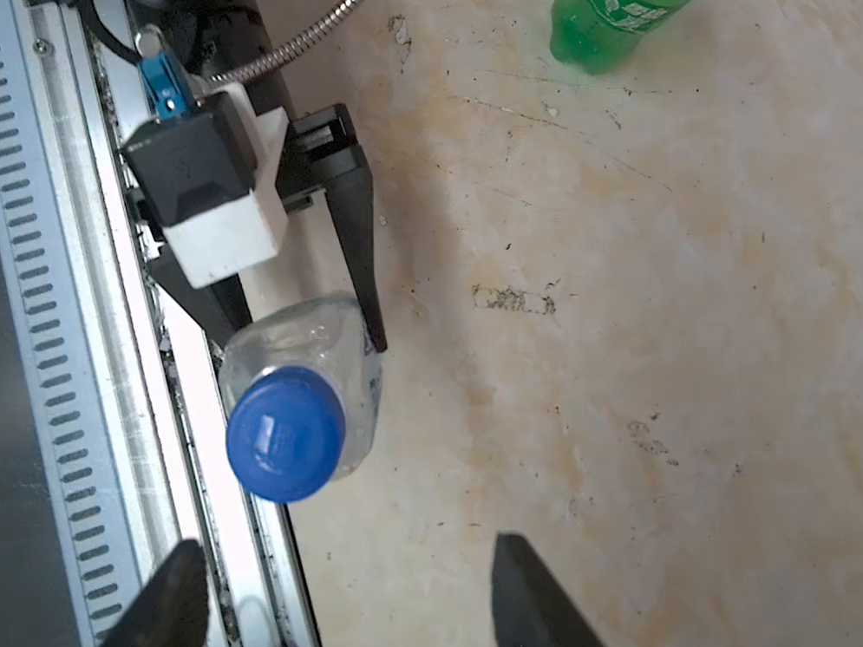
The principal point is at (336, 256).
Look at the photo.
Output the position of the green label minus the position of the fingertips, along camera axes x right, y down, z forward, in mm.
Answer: (158, -177, 241)
